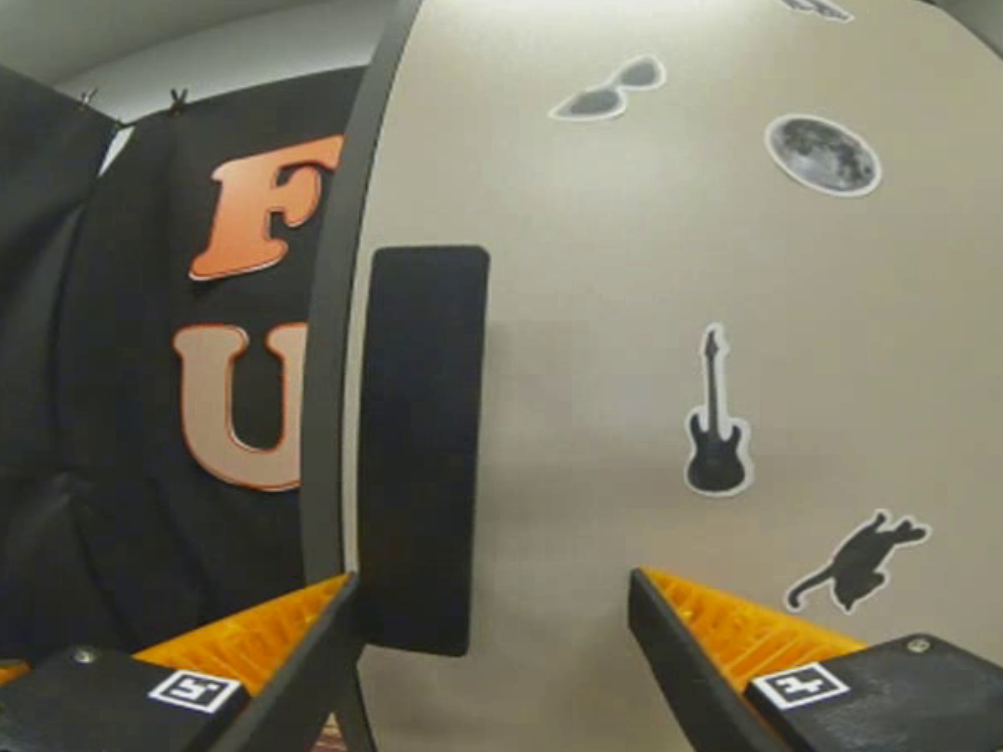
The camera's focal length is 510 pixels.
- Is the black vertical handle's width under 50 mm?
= yep
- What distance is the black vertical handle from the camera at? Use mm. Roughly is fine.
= 146
